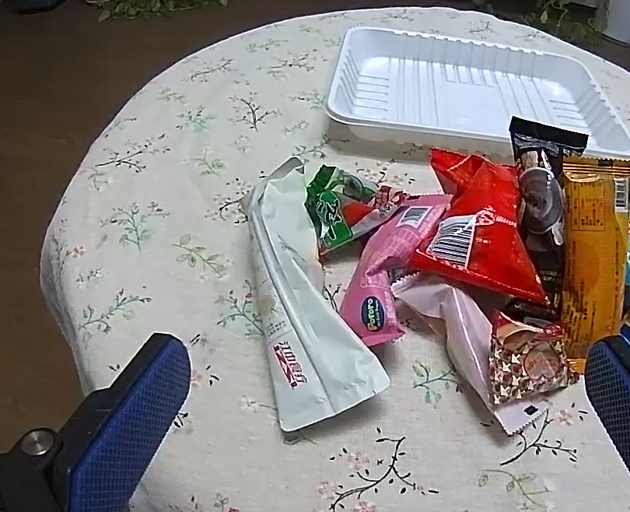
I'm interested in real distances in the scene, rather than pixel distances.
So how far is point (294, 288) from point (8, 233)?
Straight line: 114.4 centimetres.
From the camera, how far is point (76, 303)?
Close to 28.3 centimetres.
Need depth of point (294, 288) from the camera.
Estimated at 26.2 centimetres.
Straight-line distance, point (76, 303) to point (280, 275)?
Looks like 13.8 centimetres.
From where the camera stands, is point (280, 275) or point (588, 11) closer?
Point (280, 275) is in front.
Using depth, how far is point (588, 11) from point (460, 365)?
I'd say 235.8 centimetres.
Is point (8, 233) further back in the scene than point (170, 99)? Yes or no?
yes
